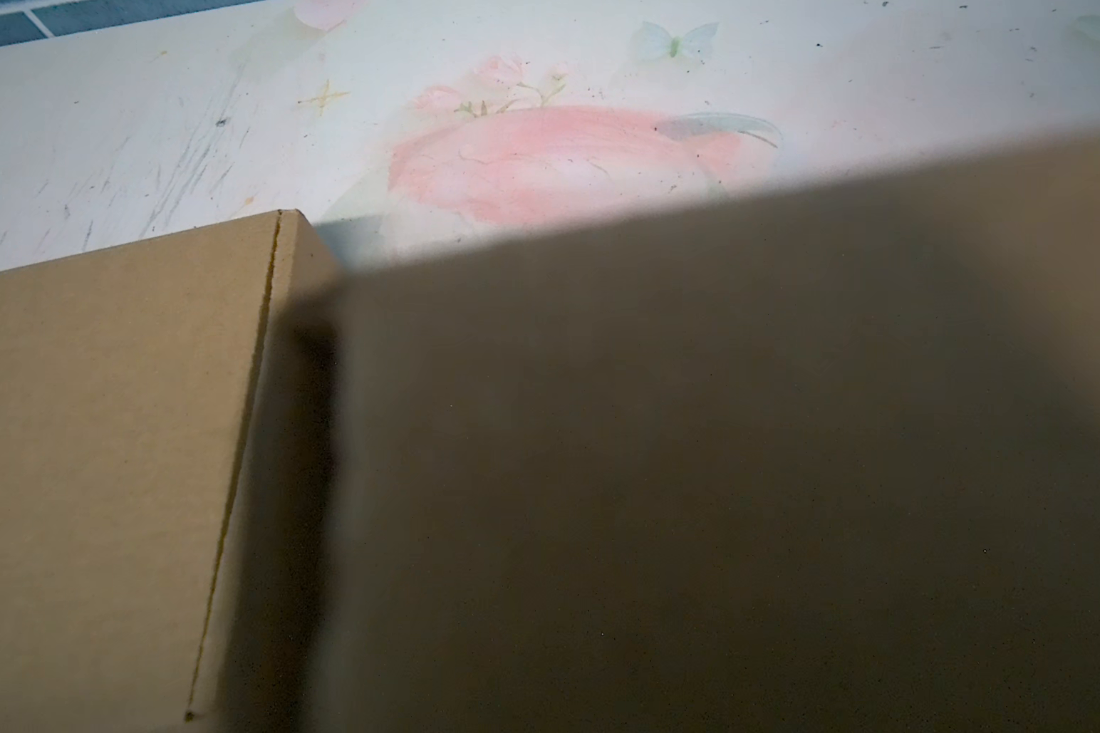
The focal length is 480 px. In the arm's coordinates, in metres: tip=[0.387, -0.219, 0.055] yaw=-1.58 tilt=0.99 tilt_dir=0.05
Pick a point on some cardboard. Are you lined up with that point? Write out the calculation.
Cardboard: pixel (73, 374)
Spot straight below the gripper: (562, 631)
Gap right in the image ≈ -0.149 m
Gap up in the image ≈ 0.067 m
Image right, in the arm's axes = (cos(yaw), sin(yaw)) = (cos(-1.58), sin(-1.58)) = (-0.009, -1.000)
Image up, in the arm's axes = (-sin(yaw), cos(yaw)) = (1.000, -0.009)
Move = gap right × image right + gap up × image up = -0.149 × (-0.009, -1.000) + 0.067 × (1.000, -0.009) = (0.068, 0.148) m
New position = tip + move = (0.387, -0.219) + (0.068, 0.148) = (0.455, -0.071) m
Distance to move = √(0.068² + 0.148²) = 0.163 m
Lined up (within 0.02 m)? 0.163 ≥ 0.02, so no
